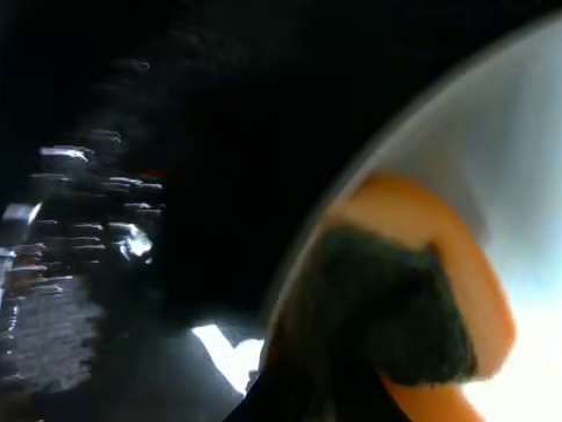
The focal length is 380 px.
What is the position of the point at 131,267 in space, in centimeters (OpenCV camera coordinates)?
(-3.3, 1.3, 8.9)

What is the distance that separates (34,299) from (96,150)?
0.121 feet

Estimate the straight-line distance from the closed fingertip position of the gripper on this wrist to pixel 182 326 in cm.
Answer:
3.3

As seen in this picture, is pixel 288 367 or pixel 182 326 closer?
pixel 288 367

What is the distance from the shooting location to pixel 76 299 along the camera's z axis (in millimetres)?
91

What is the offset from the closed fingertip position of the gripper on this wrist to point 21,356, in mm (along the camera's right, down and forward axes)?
(-69, 0, 0)

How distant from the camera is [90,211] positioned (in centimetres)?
8.7

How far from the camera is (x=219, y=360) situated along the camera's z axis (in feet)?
0.324

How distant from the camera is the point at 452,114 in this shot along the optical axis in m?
0.084

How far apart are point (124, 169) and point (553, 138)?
0.330 ft

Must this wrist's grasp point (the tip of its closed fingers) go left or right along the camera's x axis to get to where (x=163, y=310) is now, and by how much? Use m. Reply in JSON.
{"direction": "left", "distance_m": 0.036}

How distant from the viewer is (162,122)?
83mm

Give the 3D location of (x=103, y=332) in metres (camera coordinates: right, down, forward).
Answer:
(-0.042, 0.029, 0.094)

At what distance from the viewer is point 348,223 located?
88mm

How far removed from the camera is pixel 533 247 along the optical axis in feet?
0.312

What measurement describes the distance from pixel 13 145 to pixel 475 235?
0.352 feet

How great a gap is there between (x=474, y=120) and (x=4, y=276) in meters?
0.113

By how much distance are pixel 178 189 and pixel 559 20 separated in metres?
0.094

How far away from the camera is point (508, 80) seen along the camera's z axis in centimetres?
8.2

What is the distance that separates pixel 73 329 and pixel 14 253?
0.070ft

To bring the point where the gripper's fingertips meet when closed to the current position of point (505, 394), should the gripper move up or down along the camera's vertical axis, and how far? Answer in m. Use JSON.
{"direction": "down", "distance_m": 0.020}

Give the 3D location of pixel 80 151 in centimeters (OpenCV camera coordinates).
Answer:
(-4.2, -1.2, 8.4)

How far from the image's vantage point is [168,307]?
3.67 inches
